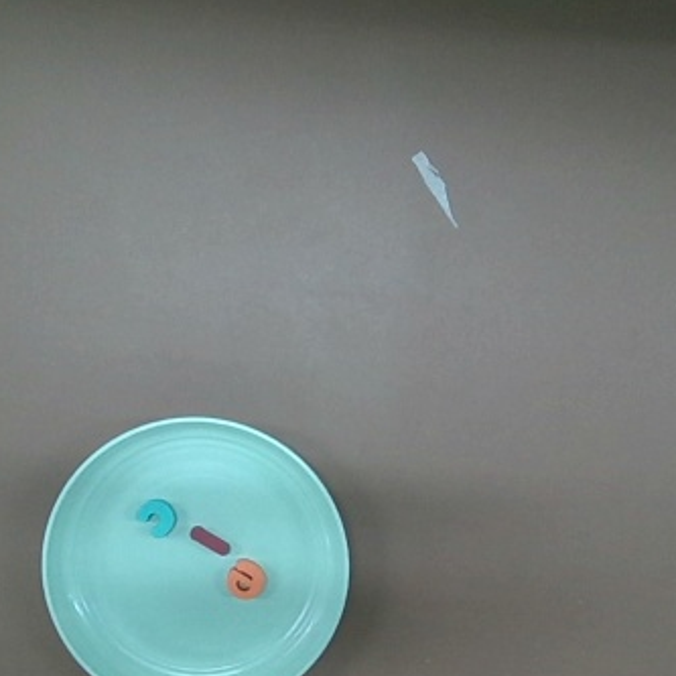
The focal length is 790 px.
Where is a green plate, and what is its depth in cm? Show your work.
Position in the image: (147, 612)
Edges: (43, 567), (348, 567)
Size in the image = 348 - 43 = 305 px
Actual size ≈ 19.6 cm
Depth = focal length * actual size / size in the image = 790 * 19.6 / 305 = 50.8 cm
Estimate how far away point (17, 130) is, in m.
0.501
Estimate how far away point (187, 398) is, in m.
0.522
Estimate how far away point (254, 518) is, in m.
0.525
